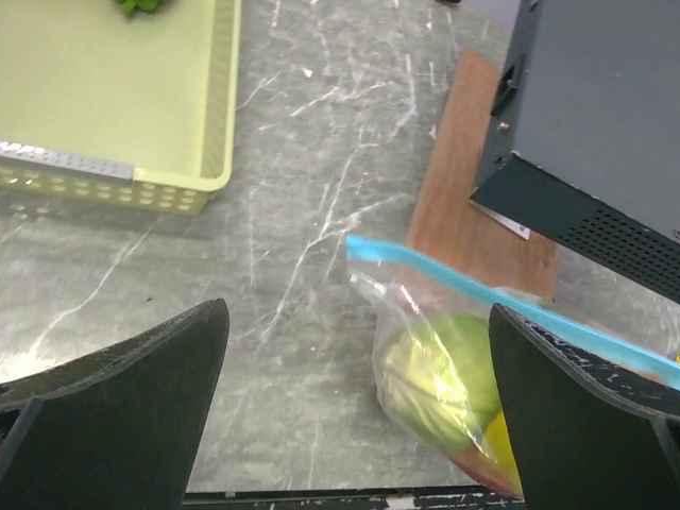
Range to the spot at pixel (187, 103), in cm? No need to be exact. 45
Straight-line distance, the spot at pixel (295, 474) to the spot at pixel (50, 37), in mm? 429
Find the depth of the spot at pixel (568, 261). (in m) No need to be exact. 0.64
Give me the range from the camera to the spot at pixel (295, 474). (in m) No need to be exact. 0.38
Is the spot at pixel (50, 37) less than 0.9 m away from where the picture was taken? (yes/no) yes
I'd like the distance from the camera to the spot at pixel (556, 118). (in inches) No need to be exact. 9
